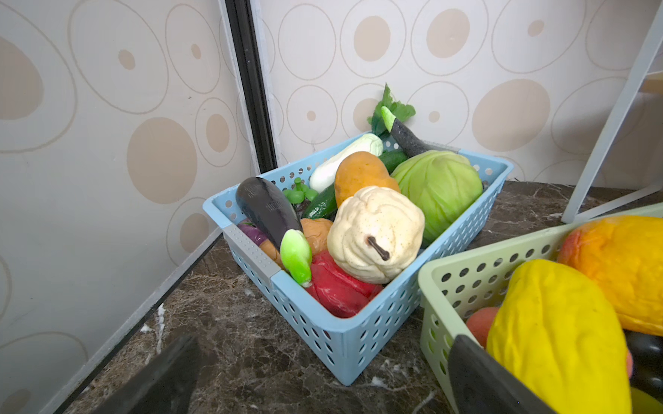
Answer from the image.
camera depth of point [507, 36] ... 14.4 in
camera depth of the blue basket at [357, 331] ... 6.0 in
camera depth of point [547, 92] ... 15.2 in
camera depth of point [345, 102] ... 18.2 in
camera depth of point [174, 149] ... 13.3 in
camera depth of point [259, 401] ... 7.3 in
